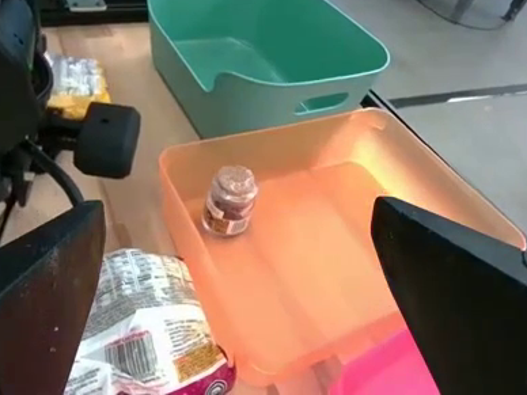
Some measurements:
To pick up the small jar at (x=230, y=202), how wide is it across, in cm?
Maybe 3.8 centimetres.
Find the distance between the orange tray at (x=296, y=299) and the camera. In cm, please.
Depth: 35.6 centimetres.
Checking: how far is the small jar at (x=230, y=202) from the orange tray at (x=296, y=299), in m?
Straight line: 0.094 metres.
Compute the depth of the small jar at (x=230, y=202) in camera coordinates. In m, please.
Estimated at 0.357 metres.
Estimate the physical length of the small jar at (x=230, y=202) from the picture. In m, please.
It's about 0.063 metres long.
